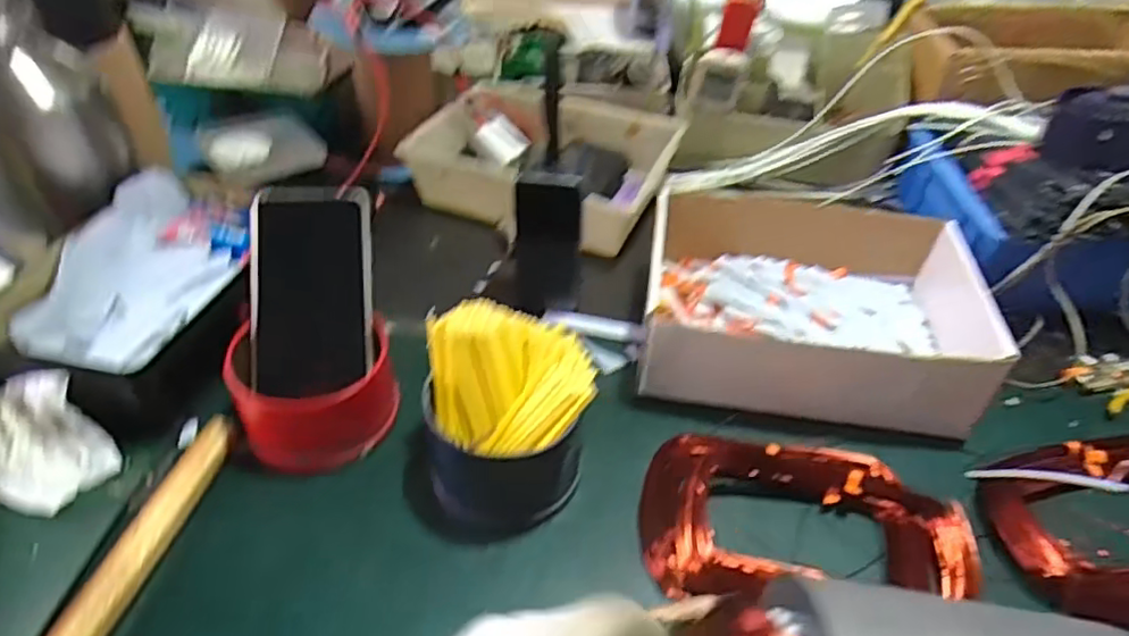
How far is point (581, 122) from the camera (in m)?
0.67
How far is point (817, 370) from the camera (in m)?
0.50
